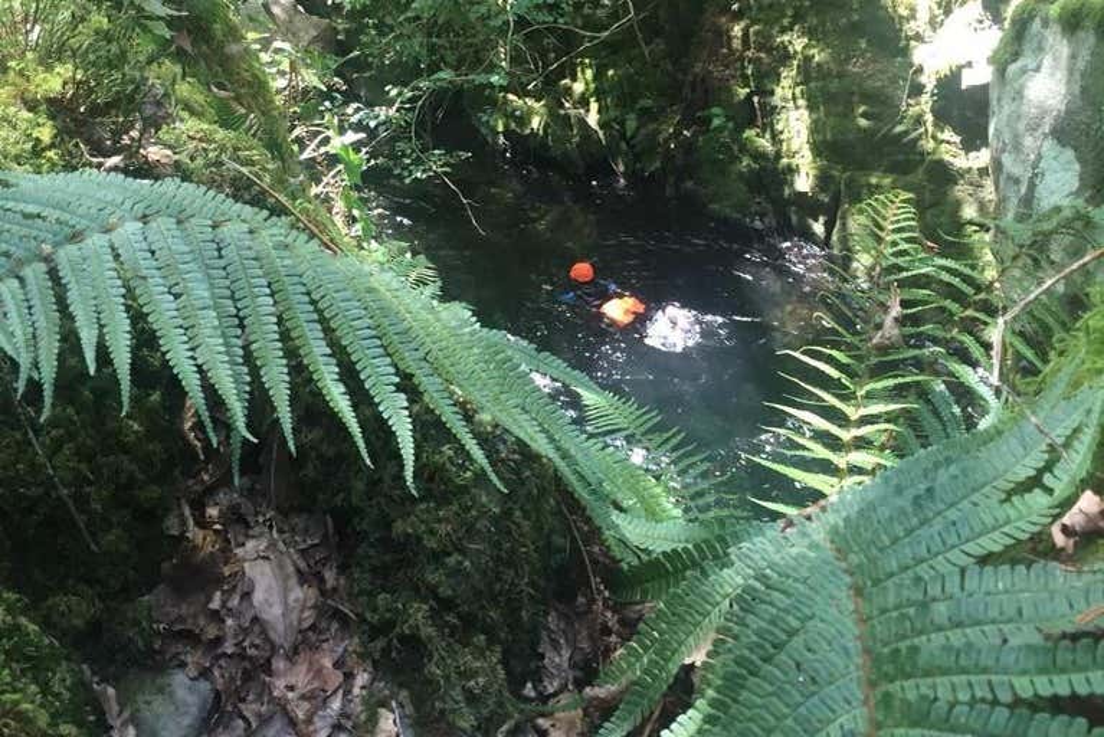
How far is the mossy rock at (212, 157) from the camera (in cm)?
239.3
